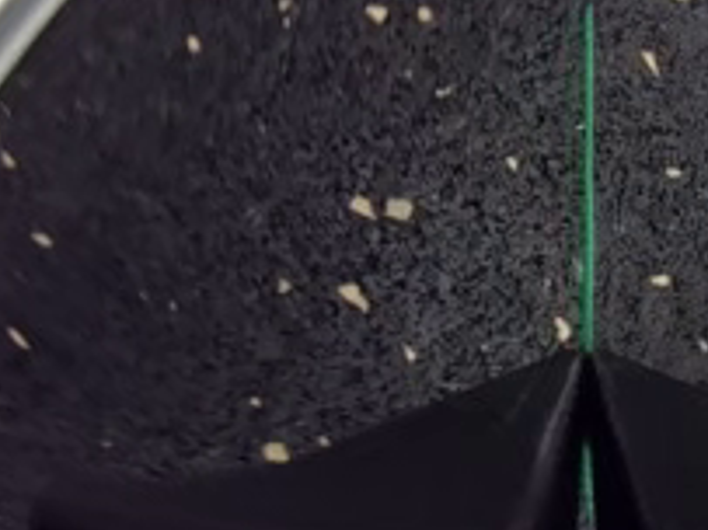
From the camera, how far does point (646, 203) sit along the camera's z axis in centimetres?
19.3

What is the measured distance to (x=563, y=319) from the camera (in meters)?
0.187

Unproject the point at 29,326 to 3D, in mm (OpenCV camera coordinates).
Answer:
(-74, 15, 167)

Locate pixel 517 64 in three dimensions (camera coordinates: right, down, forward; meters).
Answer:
(0.041, -0.051, 0.193)

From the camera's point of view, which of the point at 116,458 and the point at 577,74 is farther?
the point at 577,74

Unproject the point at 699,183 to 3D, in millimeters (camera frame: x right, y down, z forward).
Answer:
(92, -21, 197)

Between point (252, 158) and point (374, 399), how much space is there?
60 mm

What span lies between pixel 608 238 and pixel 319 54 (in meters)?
0.085

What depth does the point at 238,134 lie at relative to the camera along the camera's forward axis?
0.591 ft

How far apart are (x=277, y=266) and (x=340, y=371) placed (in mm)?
27

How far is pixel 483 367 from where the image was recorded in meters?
0.182

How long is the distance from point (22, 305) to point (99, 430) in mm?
31

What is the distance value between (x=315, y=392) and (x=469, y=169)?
6.4 cm

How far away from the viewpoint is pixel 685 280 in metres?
0.193

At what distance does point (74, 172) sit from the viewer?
6.81 inches

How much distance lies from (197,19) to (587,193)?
0.106 metres

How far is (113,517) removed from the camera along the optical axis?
0.045 meters

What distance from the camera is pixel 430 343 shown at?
0.593 feet

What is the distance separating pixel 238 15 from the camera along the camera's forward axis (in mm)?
184
